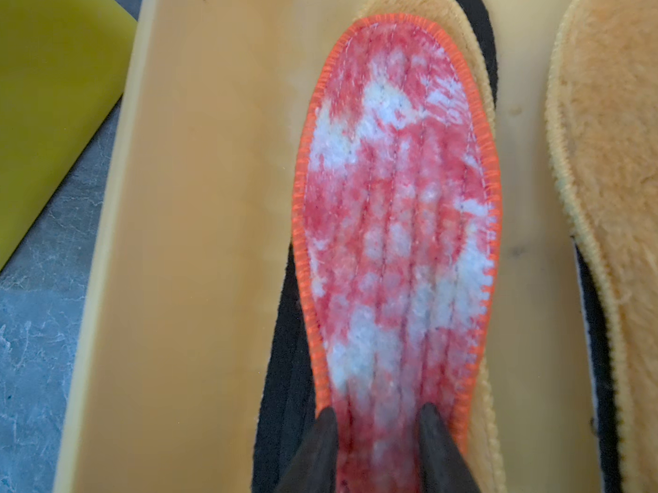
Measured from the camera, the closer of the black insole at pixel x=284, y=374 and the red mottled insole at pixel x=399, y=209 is the red mottled insole.
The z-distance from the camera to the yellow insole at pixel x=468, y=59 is 10.8 centimetres.
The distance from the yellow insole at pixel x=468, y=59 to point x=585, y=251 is 7.4 centimetres.
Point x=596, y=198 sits 9.1 centimetres from the camera.
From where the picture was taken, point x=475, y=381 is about 8.1 centimetres away.
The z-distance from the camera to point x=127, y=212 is 9.5 centimetres.
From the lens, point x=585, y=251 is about 9.2 centimetres away.
